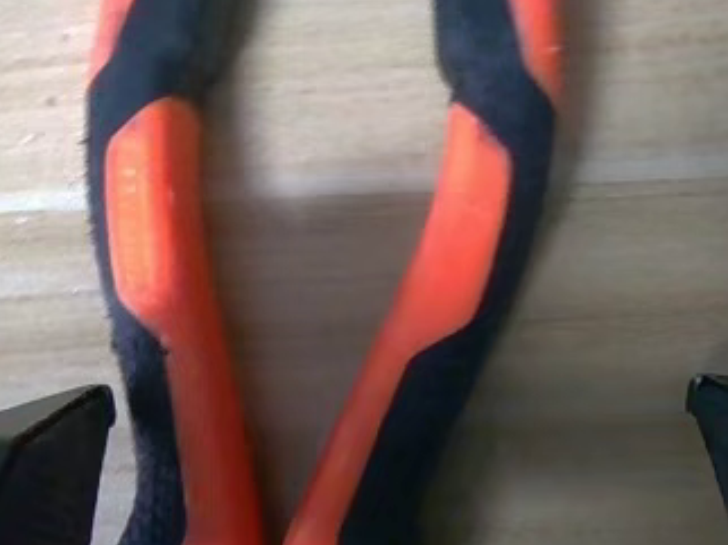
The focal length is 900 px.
- Please report the distance between the lens and pixel (x=358, y=202). Measure in inches.
= 4.5
- How far from the camera would you say pixel (x=376, y=30) is (inches)?
= 4.6
- what depth is pixel (x=170, y=125) at
Measure in inches.
= 4.3
